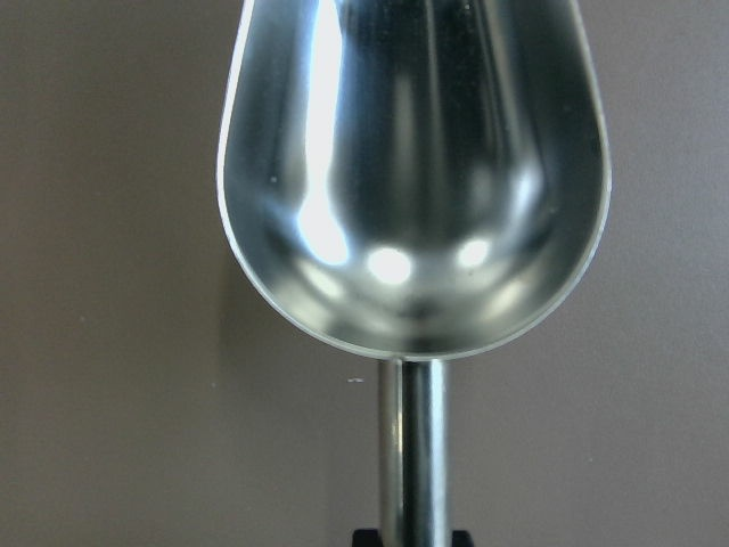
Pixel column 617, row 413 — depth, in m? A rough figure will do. 0.21 m
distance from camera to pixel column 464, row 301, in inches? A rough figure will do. 6 in
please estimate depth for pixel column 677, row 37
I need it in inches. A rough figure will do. 8 in
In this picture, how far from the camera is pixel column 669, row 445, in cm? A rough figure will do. 21 cm
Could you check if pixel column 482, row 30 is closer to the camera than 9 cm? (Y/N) N
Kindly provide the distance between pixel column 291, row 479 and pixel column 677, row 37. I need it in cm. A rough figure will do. 23 cm
